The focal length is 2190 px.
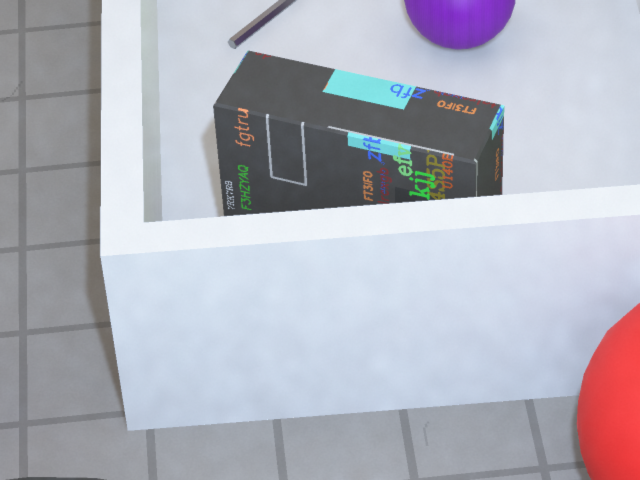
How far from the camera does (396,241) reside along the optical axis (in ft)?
2.034

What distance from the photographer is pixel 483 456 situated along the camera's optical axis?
65.5 centimetres

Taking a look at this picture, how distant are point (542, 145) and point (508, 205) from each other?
0.129 m

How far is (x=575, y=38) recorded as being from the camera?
0.789 m

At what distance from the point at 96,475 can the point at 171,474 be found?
0.074 ft

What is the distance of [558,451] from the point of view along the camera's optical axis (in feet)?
2.151

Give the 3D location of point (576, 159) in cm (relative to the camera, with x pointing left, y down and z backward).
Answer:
(-8.7, -2.7, -74.3)

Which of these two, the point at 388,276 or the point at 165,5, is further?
the point at 165,5

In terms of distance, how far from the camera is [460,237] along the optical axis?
62.1 centimetres

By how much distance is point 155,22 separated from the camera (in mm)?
789

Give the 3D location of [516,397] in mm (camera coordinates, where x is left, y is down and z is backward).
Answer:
(-60, 48, -670)

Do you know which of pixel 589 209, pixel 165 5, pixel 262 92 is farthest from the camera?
pixel 165 5

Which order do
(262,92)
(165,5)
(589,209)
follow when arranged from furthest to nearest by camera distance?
(165,5) → (262,92) → (589,209)

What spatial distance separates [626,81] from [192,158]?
155 millimetres

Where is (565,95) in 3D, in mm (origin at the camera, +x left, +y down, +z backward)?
(-86, -51, -767)

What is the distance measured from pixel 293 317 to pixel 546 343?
3.04 inches

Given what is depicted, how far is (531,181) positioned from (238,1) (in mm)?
144

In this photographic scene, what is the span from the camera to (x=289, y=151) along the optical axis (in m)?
0.664

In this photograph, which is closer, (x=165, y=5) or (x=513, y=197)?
(x=513, y=197)

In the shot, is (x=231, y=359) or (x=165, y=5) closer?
(x=231, y=359)

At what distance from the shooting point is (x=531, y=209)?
0.622m

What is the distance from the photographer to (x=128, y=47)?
0.682 m

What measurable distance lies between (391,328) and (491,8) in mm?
164
